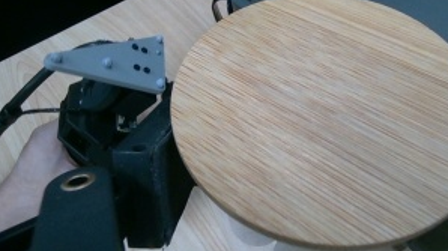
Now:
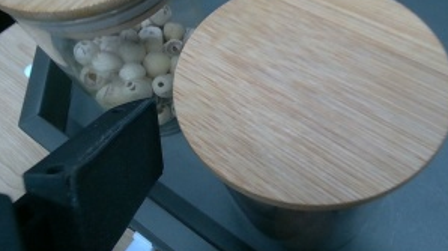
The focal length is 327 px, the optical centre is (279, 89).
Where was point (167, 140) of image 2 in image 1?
hidden
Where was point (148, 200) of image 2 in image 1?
hidden
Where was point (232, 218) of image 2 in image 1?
hidden
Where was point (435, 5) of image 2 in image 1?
out of view
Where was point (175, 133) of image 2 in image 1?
hidden
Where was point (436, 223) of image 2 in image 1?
out of view
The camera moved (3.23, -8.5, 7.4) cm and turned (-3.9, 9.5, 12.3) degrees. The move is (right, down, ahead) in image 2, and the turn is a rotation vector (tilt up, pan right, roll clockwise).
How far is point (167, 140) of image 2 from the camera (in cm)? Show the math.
Same point in image 1: hidden, so can't triangulate
Estimated depth ~ 16.4 cm
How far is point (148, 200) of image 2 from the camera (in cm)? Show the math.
Same point in image 1: hidden, so can't triangulate
Estimated depth ~ 12.8 cm
